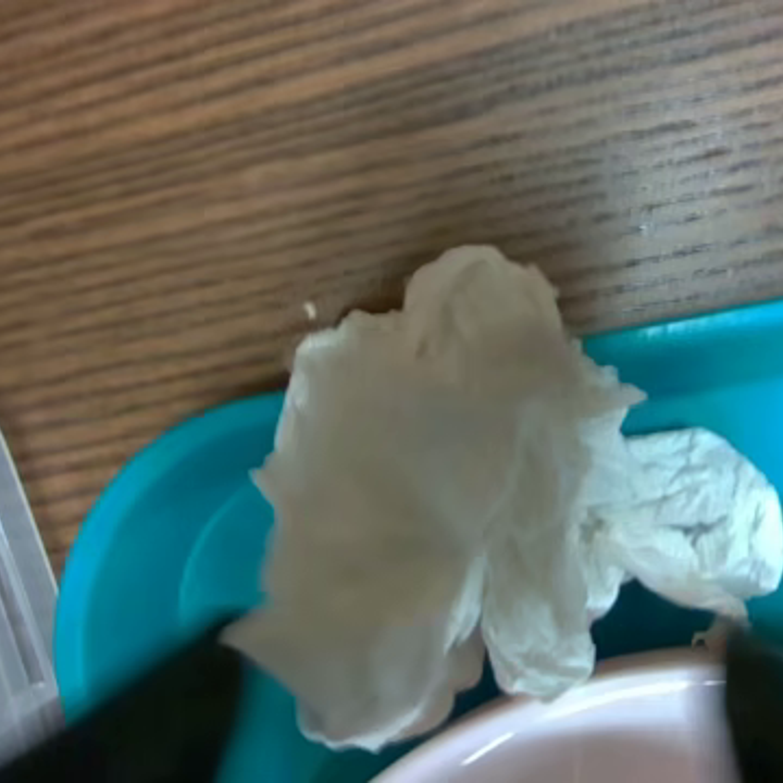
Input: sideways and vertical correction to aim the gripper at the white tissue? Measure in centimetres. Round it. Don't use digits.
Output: left by zero centimetres, then up by one centimetre
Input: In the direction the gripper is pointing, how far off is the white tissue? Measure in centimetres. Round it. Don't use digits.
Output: two centimetres
